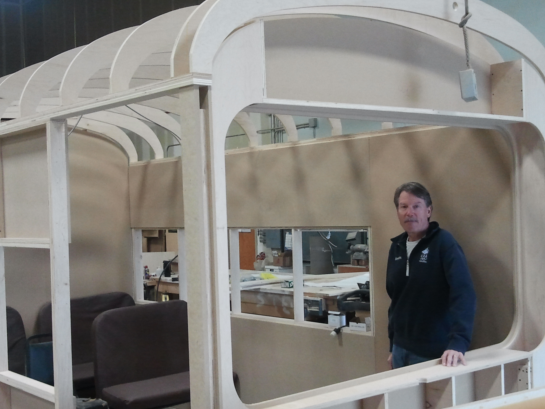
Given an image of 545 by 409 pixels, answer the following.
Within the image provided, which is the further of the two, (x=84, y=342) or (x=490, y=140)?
(x=84, y=342)

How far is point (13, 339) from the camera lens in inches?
214

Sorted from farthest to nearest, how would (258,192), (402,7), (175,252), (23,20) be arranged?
(23,20) → (175,252) → (258,192) → (402,7)

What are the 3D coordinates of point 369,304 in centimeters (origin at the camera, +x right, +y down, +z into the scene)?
(74, 77, 490)

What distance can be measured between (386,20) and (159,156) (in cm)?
394

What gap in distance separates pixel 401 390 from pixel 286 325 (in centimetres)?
218

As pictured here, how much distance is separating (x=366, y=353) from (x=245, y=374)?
142 centimetres

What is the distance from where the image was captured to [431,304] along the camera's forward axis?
366 cm

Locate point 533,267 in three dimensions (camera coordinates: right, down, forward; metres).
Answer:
(1.46, 0.35, 3.60)

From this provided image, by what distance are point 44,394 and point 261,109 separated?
1.77 m

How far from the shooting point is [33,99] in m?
3.37

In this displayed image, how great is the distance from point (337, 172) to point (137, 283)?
2857 mm

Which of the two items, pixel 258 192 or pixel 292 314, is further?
pixel 292 314

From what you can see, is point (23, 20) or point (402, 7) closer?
point (402, 7)

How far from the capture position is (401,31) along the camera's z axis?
2959 millimetres

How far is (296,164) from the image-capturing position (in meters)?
5.07

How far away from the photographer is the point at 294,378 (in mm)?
5143

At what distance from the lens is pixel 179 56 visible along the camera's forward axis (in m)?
2.39

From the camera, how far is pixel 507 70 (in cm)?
331

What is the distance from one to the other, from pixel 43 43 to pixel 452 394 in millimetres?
13488

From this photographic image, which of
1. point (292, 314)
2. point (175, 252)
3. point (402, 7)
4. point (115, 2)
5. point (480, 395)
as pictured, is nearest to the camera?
point (402, 7)

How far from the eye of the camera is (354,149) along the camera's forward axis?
182 inches

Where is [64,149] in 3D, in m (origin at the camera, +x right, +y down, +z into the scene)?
(-1.00, -0.27, 3.09)
